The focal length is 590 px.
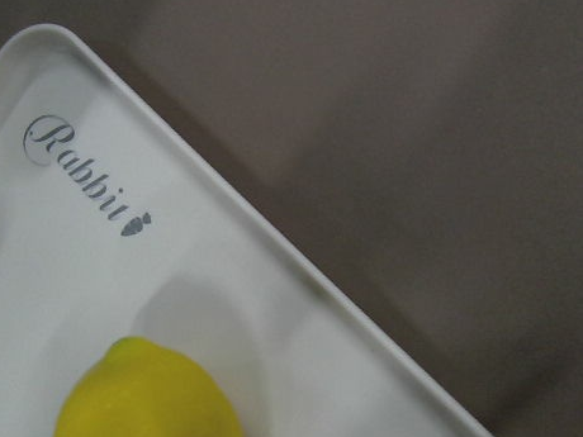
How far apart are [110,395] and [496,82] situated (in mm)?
170

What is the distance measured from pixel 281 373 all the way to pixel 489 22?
0.491 ft

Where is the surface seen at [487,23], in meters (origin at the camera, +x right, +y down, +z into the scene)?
(0.069, -0.069, 0.215)

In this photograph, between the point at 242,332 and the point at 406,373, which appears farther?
the point at 242,332

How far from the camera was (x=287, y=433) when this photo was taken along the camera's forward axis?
225mm

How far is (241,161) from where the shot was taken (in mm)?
245

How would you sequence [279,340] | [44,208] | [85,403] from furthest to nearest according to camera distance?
[44,208]
[279,340]
[85,403]

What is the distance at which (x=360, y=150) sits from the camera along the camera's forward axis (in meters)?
0.227

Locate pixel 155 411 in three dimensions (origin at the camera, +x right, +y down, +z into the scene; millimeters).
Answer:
(-44, 62, 184)

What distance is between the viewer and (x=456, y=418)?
19.7cm

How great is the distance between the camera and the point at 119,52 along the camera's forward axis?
27.2cm

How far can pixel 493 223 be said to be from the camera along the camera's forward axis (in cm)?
20.8

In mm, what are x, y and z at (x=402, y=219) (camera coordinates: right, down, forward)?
(41, 1, 219)

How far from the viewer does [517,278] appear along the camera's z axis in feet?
0.668

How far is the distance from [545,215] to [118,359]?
0.155 metres

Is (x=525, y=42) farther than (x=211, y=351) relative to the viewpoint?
No

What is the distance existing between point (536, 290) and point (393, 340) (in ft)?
0.168

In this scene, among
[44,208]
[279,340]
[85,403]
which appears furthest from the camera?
[44,208]

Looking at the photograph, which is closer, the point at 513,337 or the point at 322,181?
the point at 513,337

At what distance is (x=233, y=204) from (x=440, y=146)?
0.082 m

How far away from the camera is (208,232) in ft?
0.804

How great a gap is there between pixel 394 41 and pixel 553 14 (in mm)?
53

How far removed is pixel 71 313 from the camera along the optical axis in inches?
10.51
